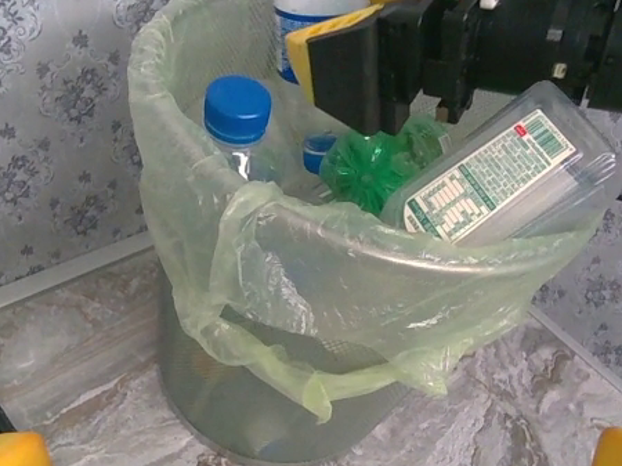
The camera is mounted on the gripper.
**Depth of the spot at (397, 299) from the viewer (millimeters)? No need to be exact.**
Estimated at 212 mm.

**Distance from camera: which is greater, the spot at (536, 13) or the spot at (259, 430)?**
The more distant is the spot at (259, 430).

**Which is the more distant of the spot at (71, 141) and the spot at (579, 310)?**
The spot at (579, 310) is more distant.

